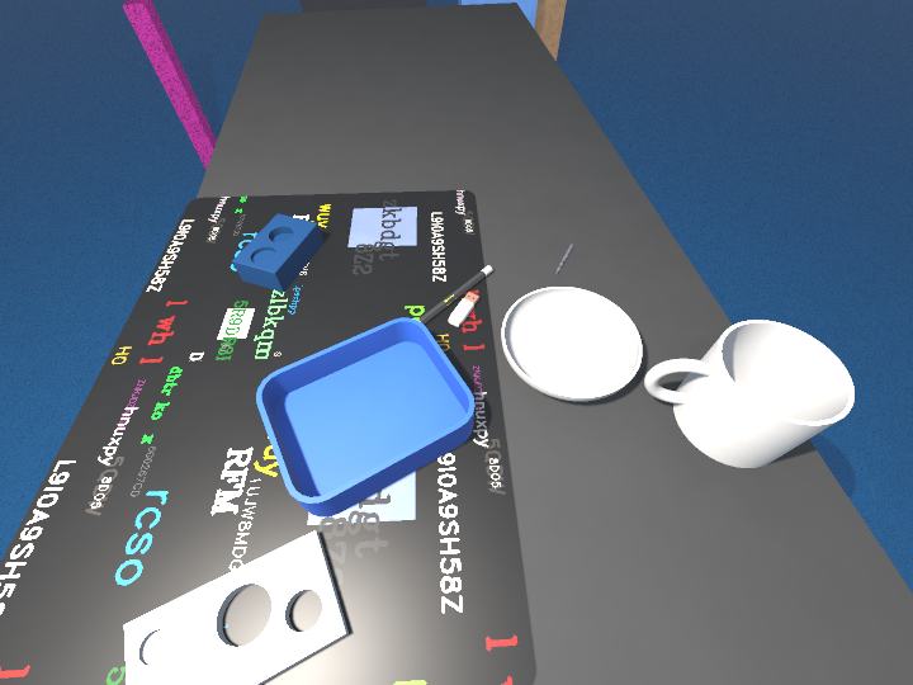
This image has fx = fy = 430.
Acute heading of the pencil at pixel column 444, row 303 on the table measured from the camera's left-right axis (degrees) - 46 degrees
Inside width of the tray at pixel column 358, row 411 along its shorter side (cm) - 11 cm
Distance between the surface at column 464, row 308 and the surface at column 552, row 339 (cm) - 9 cm
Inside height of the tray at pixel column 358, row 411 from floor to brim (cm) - 3 cm
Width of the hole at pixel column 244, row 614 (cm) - 3 cm
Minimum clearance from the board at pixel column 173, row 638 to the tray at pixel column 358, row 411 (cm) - 1 cm
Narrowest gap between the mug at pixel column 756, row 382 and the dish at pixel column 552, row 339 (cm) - 1 cm
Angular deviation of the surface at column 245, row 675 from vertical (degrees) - 90 degrees
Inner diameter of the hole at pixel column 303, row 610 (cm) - 2 cm
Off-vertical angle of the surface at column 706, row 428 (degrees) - 0 degrees
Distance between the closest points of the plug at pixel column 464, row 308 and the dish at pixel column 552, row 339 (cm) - 4 cm
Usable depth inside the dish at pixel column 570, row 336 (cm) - 2 cm
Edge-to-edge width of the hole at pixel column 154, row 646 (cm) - 2 cm
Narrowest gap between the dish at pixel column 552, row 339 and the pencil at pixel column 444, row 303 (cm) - 6 cm
